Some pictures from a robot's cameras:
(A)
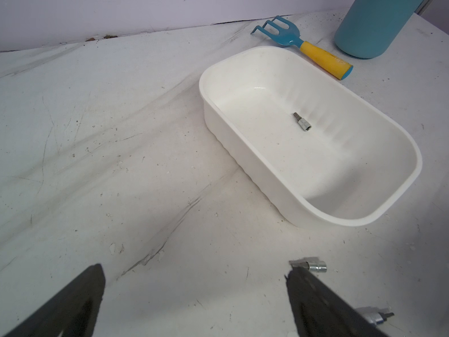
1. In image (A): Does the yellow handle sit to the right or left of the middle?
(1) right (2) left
1
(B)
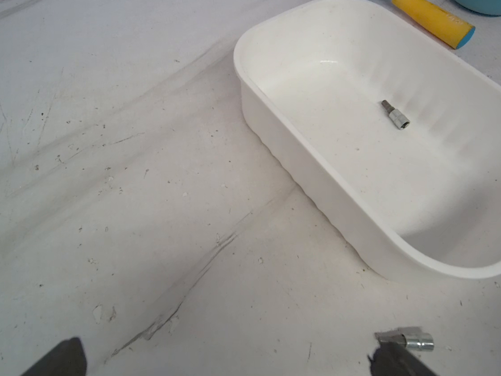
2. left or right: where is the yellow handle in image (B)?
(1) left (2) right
2
